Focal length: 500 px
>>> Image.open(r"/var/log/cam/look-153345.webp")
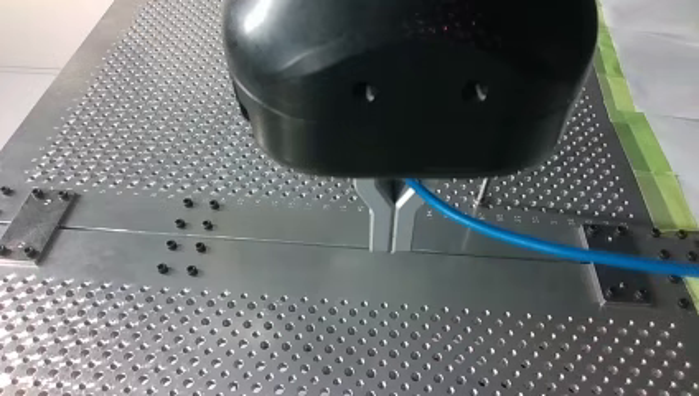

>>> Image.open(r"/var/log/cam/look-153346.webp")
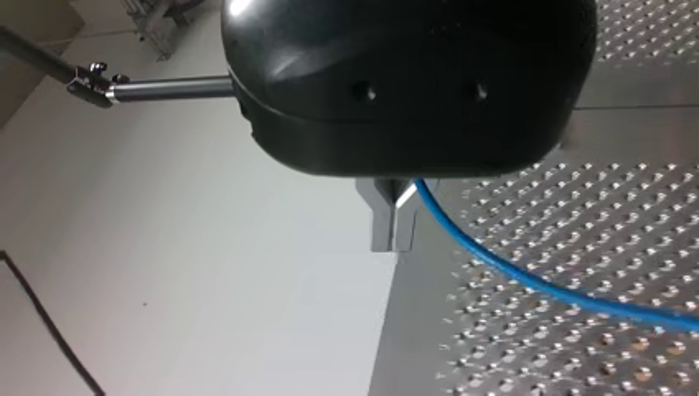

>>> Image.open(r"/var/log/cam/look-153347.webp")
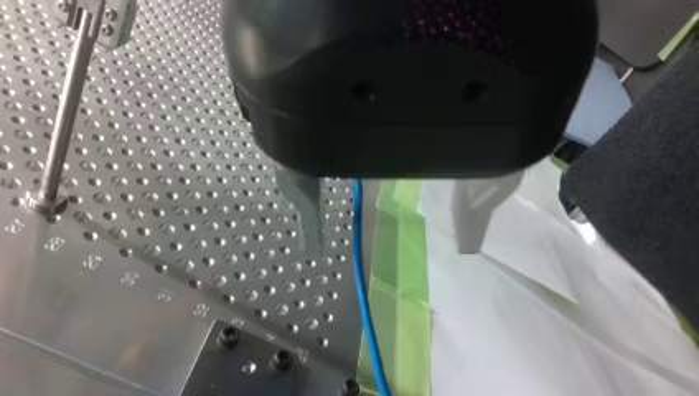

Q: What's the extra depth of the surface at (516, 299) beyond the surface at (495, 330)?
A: 6.1 centimeters
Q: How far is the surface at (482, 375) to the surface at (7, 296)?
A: 28.2 centimeters
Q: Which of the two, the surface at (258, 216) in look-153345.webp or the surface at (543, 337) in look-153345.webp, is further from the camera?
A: The surface at (258, 216) in look-153345.webp
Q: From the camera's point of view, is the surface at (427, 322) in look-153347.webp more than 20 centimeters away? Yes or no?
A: Yes
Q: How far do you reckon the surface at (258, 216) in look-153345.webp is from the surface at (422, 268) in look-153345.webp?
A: 19.3 centimeters
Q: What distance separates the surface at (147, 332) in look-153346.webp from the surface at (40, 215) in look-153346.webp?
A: 75.2 centimeters
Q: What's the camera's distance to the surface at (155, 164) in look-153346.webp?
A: 169.8 centimeters
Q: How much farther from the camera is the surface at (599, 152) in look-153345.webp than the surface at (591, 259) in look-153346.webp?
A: 28.3 centimeters
